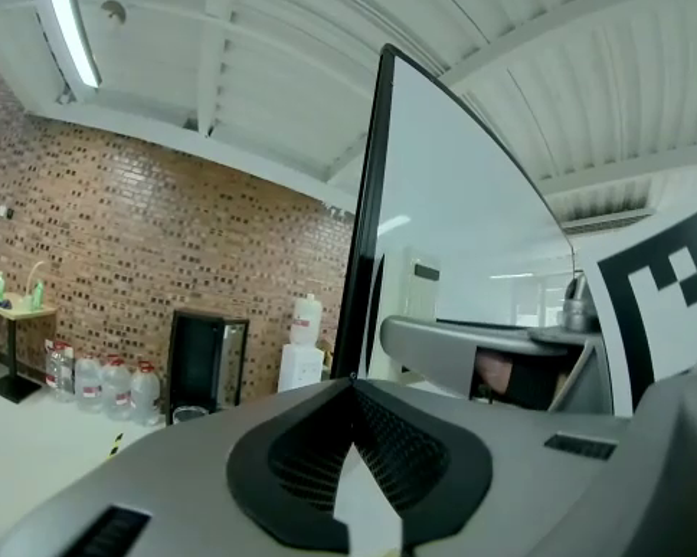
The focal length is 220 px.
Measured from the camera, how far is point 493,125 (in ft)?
4.659

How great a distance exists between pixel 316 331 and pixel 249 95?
91.08 inches

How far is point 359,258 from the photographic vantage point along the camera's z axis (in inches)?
7.23

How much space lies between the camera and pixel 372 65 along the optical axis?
45.05 inches

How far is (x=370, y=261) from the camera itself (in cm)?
18.7

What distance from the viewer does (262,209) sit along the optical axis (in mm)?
2147

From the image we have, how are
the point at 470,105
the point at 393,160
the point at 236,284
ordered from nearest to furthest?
the point at 393,160
the point at 470,105
the point at 236,284

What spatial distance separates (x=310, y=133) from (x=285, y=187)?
25.82 inches

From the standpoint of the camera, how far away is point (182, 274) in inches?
68.27

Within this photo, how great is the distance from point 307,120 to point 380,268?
2.243m

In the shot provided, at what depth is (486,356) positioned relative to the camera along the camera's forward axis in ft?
0.315

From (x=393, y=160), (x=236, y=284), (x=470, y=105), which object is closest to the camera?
(x=393, y=160)

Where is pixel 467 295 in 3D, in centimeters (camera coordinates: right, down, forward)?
(15.3, 2.4, 25.9)

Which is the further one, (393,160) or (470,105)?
(470,105)

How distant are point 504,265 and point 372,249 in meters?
0.286

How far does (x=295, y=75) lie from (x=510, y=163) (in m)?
1.790

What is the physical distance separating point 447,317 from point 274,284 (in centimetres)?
215.5

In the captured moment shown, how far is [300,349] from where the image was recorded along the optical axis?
195.9cm

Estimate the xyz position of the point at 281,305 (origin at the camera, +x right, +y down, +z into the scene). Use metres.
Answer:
(-0.701, 0.290, 2.234)

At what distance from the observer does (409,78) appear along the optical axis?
0.245m

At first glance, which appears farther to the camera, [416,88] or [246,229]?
[246,229]

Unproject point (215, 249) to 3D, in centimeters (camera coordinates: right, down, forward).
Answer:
(-127.6, -26.2, 189.7)

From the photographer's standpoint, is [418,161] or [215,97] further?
[215,97]
